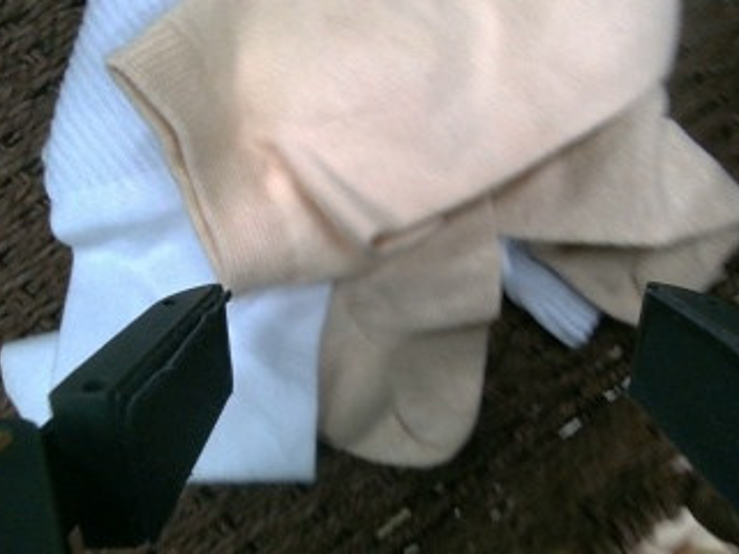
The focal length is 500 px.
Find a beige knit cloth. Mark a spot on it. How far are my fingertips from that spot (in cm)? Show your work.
Where the fingertips would meet: pixel (426, 310), depth ~ 11.4 cm
Beige knit cloth: pixel (398, 132), depth ~ 13.1 cm
Ahead = object depth - fingertip depth = 13.1 - 11.4 = 1.7 cm
Right of the fingertips ~ -0.6 cm
Down from the fingertips ~ -4.5 cm
Distance = sqrt(ahead**2 + right**2 + down**2) = sqrt(1.7**2 + (-0.6)**2 + (-4.5)**2) = 4.8 cm
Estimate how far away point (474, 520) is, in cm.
17.8
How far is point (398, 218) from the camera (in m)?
0.131
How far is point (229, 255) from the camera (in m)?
0.126
